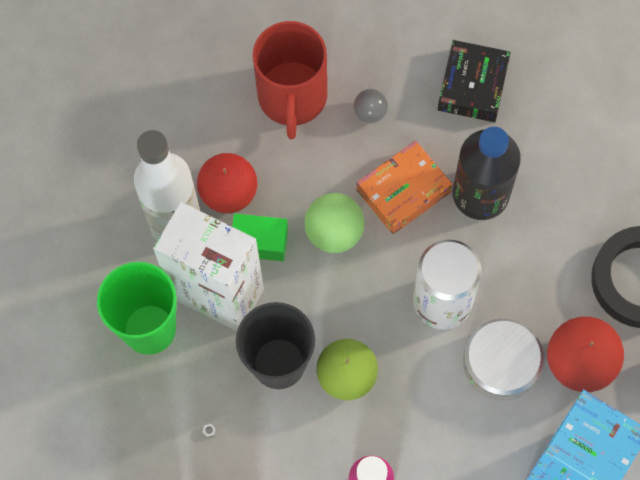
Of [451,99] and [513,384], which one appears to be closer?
[513,384]

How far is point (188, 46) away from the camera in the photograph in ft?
5.867

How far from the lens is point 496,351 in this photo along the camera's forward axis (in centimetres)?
162.6

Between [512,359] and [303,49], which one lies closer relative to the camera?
[512,359]

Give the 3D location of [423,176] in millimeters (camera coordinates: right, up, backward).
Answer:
(116, 71, -1701)

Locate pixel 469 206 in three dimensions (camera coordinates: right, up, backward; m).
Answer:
(0.166, 0.037, -1.684)

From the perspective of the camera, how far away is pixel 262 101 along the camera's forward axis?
1.730 metres

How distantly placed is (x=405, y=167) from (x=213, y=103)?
0.241 meters

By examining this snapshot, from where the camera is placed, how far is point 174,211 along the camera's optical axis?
5.250 ft

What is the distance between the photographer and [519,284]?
5.535 ft

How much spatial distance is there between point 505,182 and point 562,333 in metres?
0.171

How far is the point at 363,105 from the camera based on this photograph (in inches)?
67.74

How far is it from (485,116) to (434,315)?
0.262 metres

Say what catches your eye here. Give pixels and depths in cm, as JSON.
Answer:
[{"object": "box", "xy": [404, 187], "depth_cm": 169.7}, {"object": "mug", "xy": [290, 65], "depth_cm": 177.4}]

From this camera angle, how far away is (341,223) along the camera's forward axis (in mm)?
1646

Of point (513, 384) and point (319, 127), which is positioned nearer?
point (513, 384)

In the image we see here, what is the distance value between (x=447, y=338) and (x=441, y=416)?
0.288 ft

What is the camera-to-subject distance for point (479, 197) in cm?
164.7
